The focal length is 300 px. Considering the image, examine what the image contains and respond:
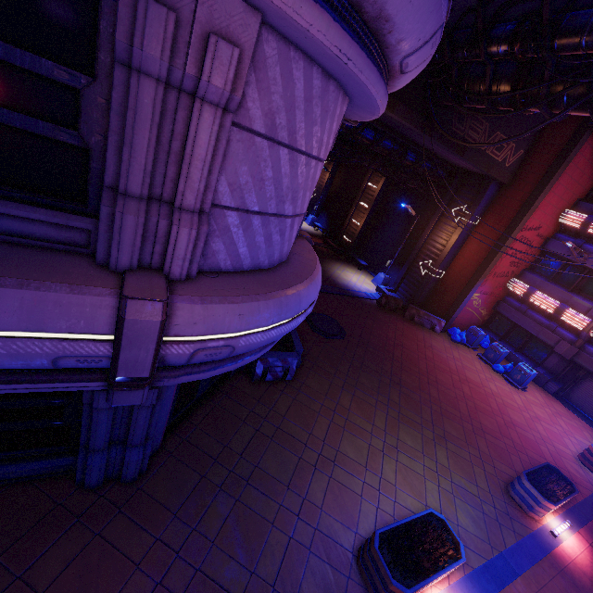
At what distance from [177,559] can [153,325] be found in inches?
185

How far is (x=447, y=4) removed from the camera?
11.7 feet

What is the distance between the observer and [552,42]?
7.89 meters

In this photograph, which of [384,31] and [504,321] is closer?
[384,31]

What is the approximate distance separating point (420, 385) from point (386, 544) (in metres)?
7.88

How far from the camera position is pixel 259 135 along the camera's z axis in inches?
149

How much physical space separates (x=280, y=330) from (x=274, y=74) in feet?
11.4

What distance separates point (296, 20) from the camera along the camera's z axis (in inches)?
108

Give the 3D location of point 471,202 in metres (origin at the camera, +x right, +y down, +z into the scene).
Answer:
(10.70, -5.76, 18.17)

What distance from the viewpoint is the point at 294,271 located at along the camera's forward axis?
577 cm

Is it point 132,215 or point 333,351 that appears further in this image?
point 333,351

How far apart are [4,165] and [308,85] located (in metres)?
3.58

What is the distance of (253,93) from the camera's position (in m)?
3.43

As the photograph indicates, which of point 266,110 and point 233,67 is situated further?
point 266,110

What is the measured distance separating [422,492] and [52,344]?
940 cm

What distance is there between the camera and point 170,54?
2719mm

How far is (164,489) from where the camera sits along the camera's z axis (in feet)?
19.7

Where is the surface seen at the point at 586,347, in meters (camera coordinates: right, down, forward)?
(16.20, 2.87, 16.53)

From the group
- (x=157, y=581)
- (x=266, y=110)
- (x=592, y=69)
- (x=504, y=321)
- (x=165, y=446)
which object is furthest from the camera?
(x=504, y=321)

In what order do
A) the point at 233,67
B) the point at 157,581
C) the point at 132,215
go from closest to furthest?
the point at 233,67
the point at 132,215
the point at 157,581

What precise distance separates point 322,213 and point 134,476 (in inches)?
1208

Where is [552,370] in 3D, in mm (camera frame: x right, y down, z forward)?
(15378, 4421, 17797)

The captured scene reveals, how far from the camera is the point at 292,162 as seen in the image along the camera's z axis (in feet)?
14.4
